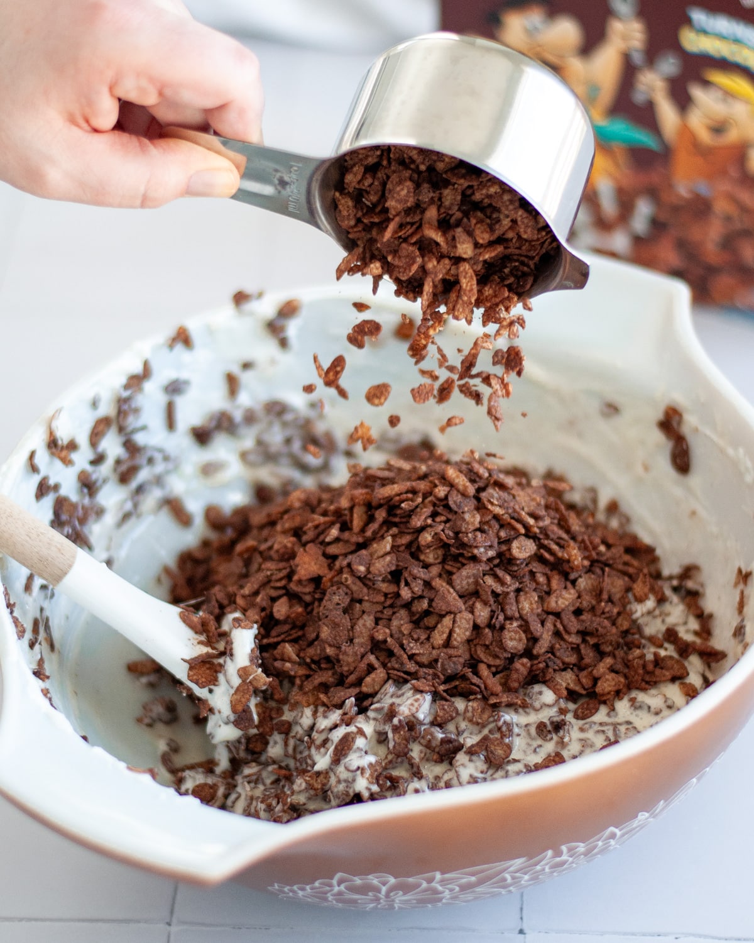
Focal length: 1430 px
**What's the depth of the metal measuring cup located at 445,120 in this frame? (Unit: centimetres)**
It's about 42.3 cm away.

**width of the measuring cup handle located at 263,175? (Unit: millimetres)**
It measures about 19 mm.

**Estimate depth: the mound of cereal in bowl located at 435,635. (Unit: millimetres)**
About 472 mm.

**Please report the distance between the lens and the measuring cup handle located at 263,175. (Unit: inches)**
About 18.0 in.

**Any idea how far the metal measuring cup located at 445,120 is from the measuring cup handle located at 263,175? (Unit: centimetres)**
Roughly 6.7 cm in a straight line.

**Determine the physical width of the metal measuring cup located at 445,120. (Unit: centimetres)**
8.3 cm, roughly.

